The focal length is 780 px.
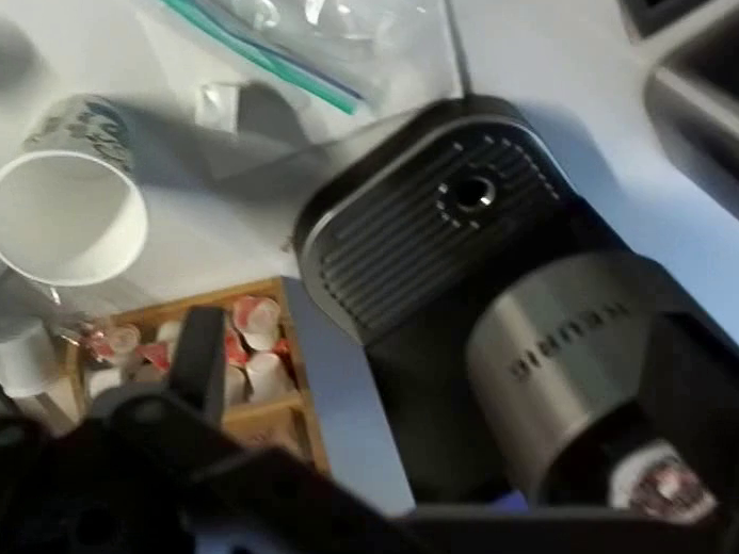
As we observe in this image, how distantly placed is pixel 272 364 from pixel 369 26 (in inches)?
9.91

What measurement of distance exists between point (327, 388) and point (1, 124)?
1.114ft

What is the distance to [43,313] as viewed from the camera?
1.873 feet

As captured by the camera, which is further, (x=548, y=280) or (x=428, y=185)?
(x=428, y=185)

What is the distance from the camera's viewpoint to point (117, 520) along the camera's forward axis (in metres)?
0.113

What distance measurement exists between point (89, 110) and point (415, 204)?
0.228 meters

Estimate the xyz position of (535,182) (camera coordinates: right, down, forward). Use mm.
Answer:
(115, -66, 562)

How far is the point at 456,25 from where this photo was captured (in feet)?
1.722

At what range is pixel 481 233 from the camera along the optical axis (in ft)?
1.888

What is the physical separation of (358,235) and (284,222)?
64 millimetres

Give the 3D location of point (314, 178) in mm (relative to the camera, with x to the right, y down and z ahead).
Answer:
(-41, -72, 566)

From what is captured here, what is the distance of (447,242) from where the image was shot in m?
0.575

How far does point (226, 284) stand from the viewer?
60.6cm

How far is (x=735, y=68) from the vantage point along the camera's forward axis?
53.1cm

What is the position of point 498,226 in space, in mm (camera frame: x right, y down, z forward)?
(91, -37, 575)

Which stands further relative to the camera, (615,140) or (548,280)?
(615,140)

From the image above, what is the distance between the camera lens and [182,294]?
0.600 m

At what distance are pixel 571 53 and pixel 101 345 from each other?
1.313 feet

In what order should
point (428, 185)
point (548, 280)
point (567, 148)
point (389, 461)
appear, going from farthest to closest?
point (389, 461), point (567, 148), point (428, 185), point (548, 280)

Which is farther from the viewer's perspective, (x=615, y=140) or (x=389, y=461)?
(x=389, y=461)

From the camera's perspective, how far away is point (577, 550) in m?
0.094

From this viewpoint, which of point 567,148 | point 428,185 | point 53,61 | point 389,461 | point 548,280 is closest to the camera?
point 548,280

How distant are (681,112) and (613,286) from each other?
232 millimetres
